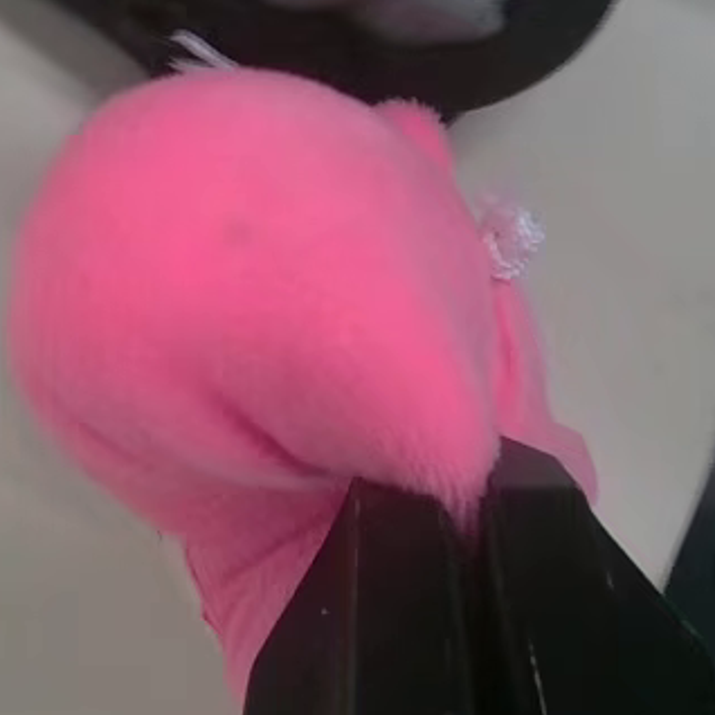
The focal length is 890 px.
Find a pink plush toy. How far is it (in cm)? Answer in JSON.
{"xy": [264, 318], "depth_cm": 7.5}
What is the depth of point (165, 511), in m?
0.089
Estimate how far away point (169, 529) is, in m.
0.092
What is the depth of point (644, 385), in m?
0.163
